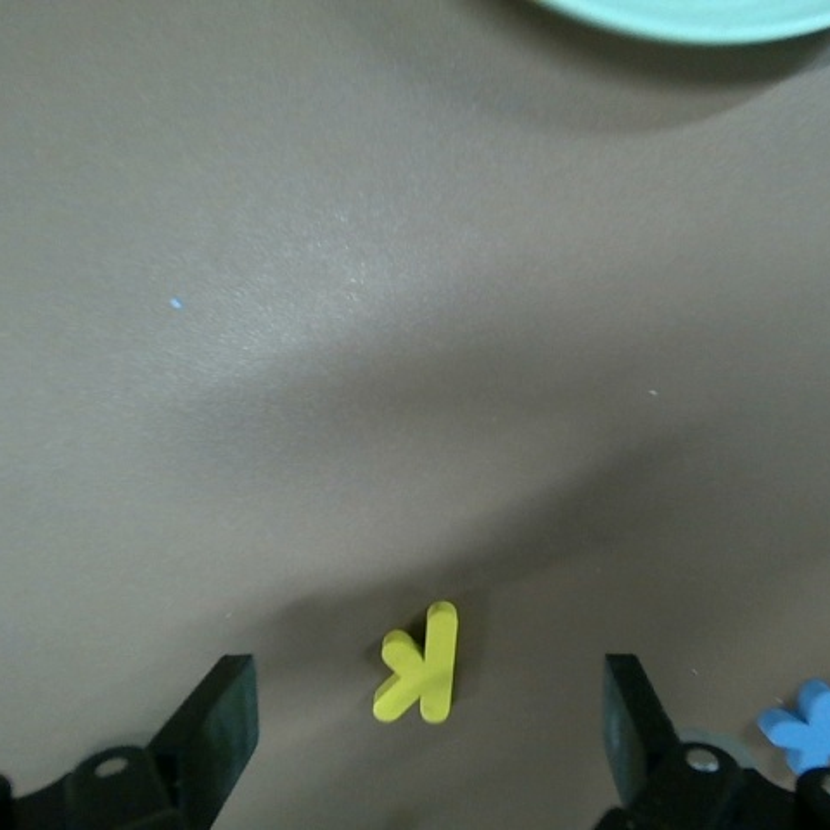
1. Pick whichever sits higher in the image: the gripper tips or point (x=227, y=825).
The gripper tips
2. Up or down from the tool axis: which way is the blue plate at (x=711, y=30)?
Up
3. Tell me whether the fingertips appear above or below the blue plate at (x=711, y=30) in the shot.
Below
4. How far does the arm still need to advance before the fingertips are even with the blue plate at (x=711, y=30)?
2.3 cm
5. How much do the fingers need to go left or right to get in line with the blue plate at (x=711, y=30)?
Right: 7.3 cm
